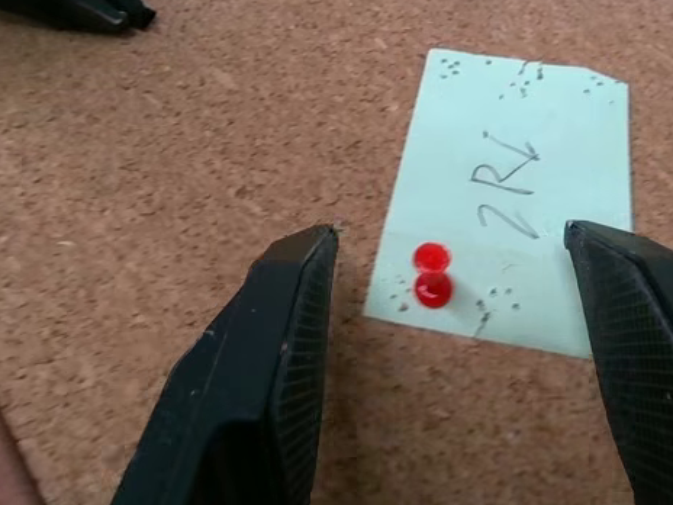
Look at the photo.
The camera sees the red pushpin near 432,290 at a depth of 11.0 cm.
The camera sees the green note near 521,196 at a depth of 12.4 cm.
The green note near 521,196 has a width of 5.1 cm.
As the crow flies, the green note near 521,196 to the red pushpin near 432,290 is 3.0 cm.
